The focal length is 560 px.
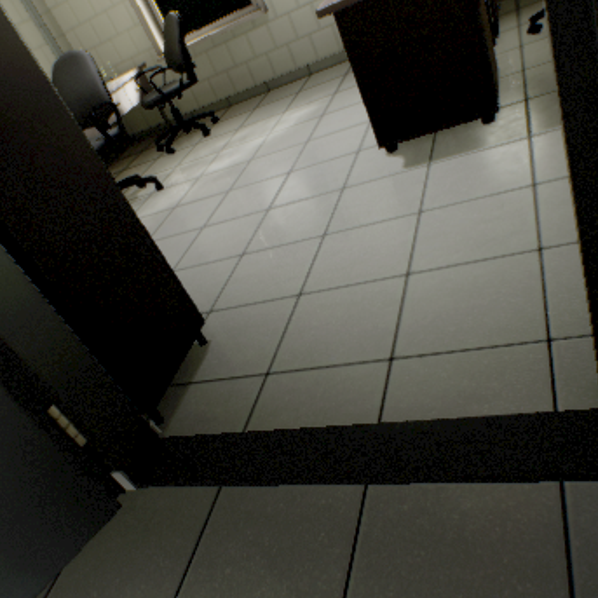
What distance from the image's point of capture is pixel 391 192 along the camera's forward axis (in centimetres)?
298

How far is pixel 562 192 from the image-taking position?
2.33 m

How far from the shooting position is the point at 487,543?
129 centimetres

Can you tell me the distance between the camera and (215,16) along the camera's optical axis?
19.5ft

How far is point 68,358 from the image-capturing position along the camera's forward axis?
5.76 feet

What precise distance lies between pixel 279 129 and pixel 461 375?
11.6 feet

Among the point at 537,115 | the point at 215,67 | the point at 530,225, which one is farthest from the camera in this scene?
the point at 215,67

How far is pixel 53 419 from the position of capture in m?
1.70

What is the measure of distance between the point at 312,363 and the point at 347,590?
2.94 feet

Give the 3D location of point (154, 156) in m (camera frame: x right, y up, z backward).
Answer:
(-1.55, 1.50, -6.00)

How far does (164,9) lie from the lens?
19.8ft

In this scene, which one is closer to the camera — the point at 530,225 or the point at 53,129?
the point at 53,129

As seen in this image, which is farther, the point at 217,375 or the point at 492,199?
the point at 492,199

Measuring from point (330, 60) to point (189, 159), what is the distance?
1.81 meters

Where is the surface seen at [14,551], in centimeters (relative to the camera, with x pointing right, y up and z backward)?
(-85, -75, -160)

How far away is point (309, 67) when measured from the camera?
5882 mm

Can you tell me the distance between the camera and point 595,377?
5.06 feet

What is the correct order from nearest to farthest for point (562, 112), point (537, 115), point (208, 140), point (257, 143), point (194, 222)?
point (562, 112), point (537, 115), point (194, 222), point (257, 143), point (208, 140)

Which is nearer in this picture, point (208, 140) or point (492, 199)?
point (492, 199)

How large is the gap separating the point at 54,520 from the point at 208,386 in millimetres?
762

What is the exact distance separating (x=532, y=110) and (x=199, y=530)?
2700 millimetres

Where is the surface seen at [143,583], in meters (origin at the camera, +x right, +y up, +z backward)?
(-0.46, -0.84, -1.58)

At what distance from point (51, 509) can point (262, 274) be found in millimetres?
1508
